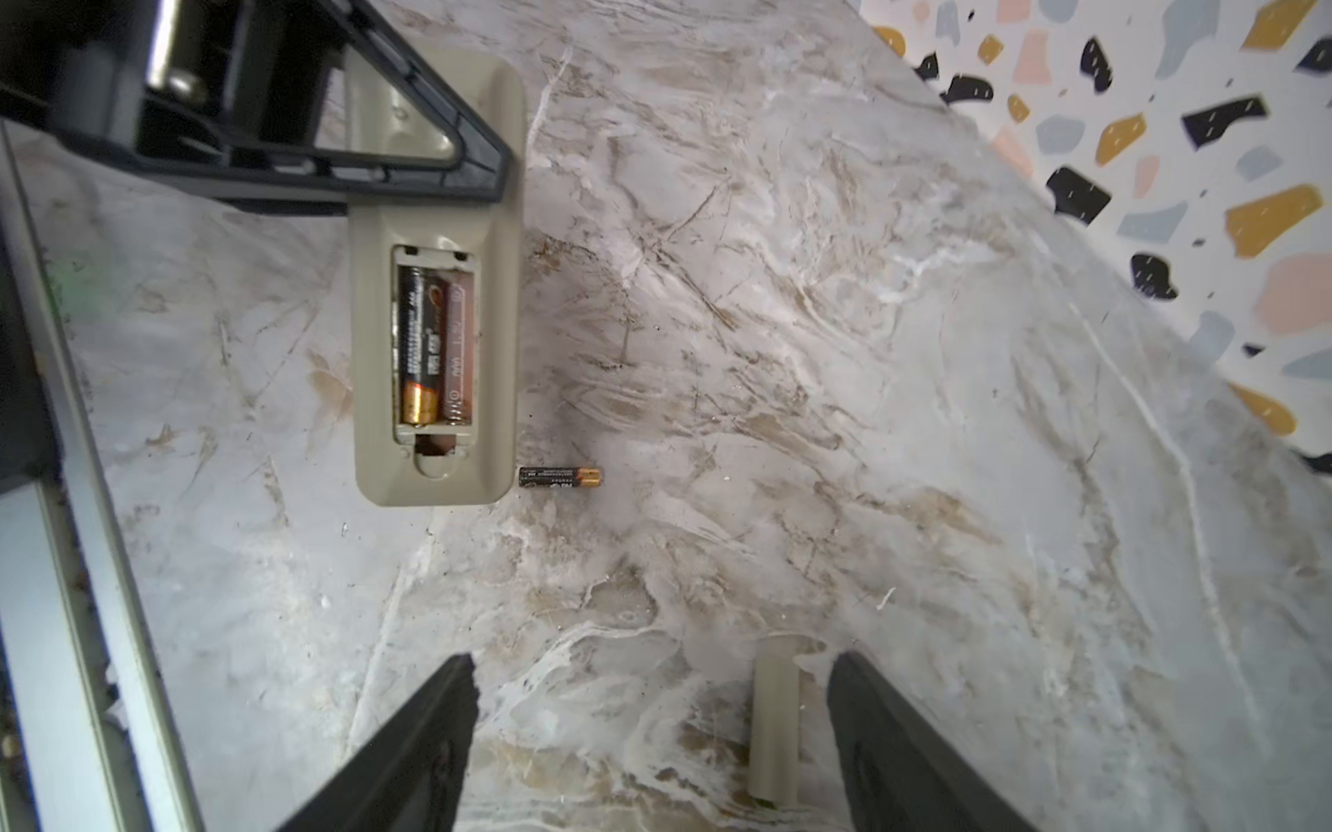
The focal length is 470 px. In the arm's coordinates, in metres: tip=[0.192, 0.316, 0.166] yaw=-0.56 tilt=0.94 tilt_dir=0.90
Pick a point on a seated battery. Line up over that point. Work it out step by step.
Seated battery: pixel (420, 345)
Going straight down, the gripper lands at: (600, 667)
Offset right in the picture ≈ -0.068 m
Offset up in the picture ≈ 0.084 m
Picture right, in the arm's axes = (cos(yaw), sin(yaw)) = (cos(-0.56), sin(-0.56)) = (0.847, -0.531)
Picture up, in the arm's axes = (-sin(yaw), cos(yaw)) = (0.531, 0.847)
Move = offset right * picture right + offset up * picture up = -0.068 * (0.847, -0.531) + 0.084 * (0.531, 0.847) = (-0.013, 0.107) m
New position = tip + move = (0.192, 0.316) + (-0.013, 0.107) = (0.179, 0.423) m
Length of the move = sqrt((-0.013)^2 + 0.107^2) = 0.108 m
Lined up to begin with (within 0.02 m)? 0.108 >= 0.02, so no
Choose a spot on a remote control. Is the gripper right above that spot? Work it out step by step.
Remote control: pixel (432, 238)
Going straight down, the gripper lands at: (600, 667)
Offset right in the picture ≈ -0.064 m
Offset up in the picture ≈ 0.106 m
Picture right, in the arm's axes = (cos(yaw), sin(yaw)) = (cos(-0.56), sin(-0.56)) = (0.847, -0.531)
Picture up, in the arm's axes = (-sin(yaw), cos(yaw)) = (0.531, 0.847)
Move = offset right * picture right + offset up * picture up = -0.064 * (0.847, -0.531) + 0.106 * (0.531, 0.847) = (0.002, 0.124) m
New position = tip + move = (0.192, 0.316) + (0.002, 0.124) = (0.194, 0.440) m
Length of the move = sqrt(0.002^2 + 0.124^2) = 0.124 m
Lined up (within 0.02 m)? 0.124 >= 0.02, so no
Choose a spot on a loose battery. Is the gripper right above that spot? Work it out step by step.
Loose battery: pixel (560, 475)
Going straight down, the gripper lands at: (600, 667)
Offset right in the picture ≈ -0.027 m
Offset up in the picture ≈ 0.086 m
Picture right, in the arm's axes = (cos(yaw), sin(yaw)) = (cos(-0.56), sin(-0.56)) = (0.847, -0.531)
Picture up, in the arm's axes = (-sin(yaw), cos(yaw)) = (0.531, 0.847)
Move = offset right * picture right + offset up * picture up = -0.027 * (0.847, -0.531) + 0.086 * (0.531, 0.847) = (0.023, 0.087) m
New position = tip + move = (0.192, 0.316) + (0.023, 0.087) = (0.215, 0.403) m
Length of the move = sqrt(0.023^2 + 0.087^2) = 0.090 m
Lined up (within 0.02 m)? 0.090 >= 0.02, so no
